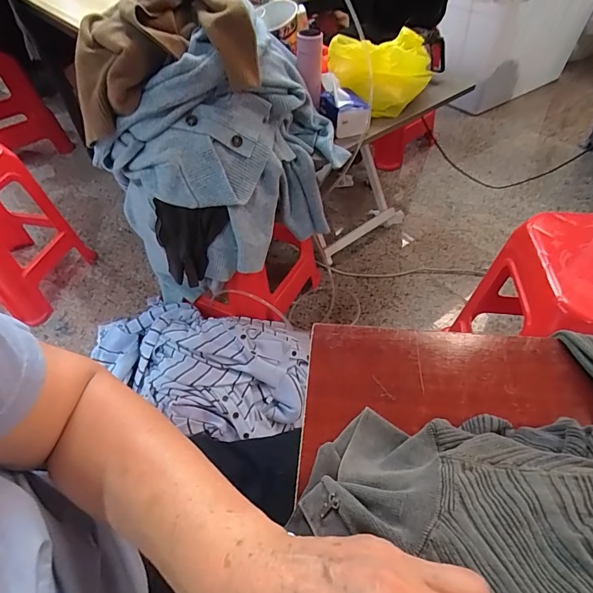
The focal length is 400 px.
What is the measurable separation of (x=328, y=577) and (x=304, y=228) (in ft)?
2.875

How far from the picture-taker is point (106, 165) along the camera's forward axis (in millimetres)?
840

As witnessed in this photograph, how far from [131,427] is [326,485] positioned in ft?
0.490

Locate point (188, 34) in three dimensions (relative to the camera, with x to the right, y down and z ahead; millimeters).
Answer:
(-194, -472, 721)

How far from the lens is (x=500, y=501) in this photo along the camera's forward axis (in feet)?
0.814

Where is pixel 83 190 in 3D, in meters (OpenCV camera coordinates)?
(-0.883, -0.439, 1.655)

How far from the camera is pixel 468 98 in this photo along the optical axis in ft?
5.805

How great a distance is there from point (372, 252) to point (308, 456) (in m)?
1.161

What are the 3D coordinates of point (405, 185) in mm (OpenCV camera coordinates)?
(452, -463, 1664)

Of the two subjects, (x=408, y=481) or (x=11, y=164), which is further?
(x=11, y=164)

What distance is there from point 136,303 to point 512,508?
1266 millimetres

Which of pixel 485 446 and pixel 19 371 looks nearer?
pixel 19 371

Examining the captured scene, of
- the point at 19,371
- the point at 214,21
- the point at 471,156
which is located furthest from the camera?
the point at 471,156

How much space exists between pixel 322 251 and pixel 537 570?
117.1cm

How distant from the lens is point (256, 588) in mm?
192

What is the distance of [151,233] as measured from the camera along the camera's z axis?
3.086 ft

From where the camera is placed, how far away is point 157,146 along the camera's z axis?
77.5 cm

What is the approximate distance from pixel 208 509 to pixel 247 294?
0.808 metres

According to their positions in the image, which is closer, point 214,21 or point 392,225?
point 214,21

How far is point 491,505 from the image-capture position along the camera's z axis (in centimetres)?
24.6

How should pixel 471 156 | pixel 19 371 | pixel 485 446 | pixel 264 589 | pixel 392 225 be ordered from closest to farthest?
pixel 264 589 → pixel 19 371 → pixel 485 446 → pixel 392 225 → pixel 471 156

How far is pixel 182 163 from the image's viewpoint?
76.8 cm

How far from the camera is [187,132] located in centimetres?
76.5
